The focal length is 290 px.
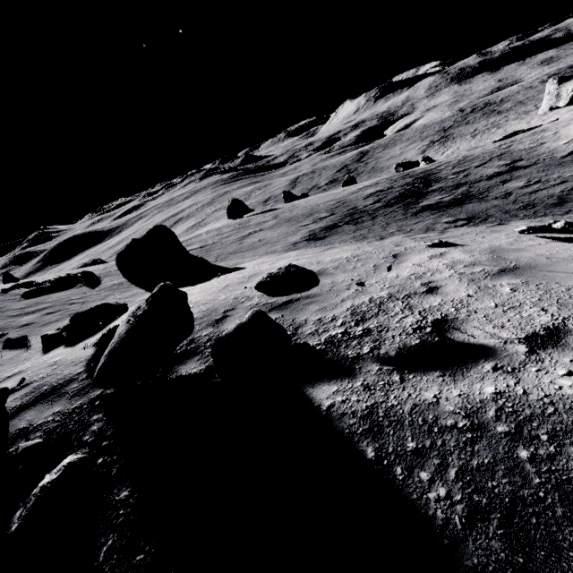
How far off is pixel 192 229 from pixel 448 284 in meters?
75.0

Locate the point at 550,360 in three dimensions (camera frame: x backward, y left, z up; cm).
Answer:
(-276, -254, -71)

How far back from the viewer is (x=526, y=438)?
2.23 meters

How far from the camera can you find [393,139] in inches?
3063

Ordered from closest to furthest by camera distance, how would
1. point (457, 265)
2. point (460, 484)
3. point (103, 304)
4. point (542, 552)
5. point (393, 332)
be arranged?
point (542, 552), point (460, 484), point (393, 332), point (457, 265), point (103, 304)

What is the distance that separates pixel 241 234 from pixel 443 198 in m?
12.5

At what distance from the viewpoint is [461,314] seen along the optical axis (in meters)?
3.99

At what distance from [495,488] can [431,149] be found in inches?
2681

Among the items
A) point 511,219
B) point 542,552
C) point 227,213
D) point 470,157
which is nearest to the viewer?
point 542,552

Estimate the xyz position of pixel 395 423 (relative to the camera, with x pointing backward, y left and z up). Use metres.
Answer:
(-2.60, -0.99, -1.25)

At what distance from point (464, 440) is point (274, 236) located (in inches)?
584

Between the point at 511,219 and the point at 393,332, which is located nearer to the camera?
the point at 393,332

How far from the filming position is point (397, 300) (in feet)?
16.4

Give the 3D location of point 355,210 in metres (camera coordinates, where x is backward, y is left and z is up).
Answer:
(-17.84, -4.32, 4.71)

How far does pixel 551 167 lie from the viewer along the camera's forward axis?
614 inches

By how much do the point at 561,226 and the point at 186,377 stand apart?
8.13m

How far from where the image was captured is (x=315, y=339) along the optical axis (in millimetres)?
4367

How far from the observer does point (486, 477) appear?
6.96 feet

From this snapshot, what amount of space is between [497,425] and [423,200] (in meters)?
16.4

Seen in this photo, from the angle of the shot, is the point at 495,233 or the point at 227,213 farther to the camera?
the point at 227,213

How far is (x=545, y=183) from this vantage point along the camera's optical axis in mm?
13812

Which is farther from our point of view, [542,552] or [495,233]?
[495,233]

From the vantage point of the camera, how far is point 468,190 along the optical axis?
1592 cm
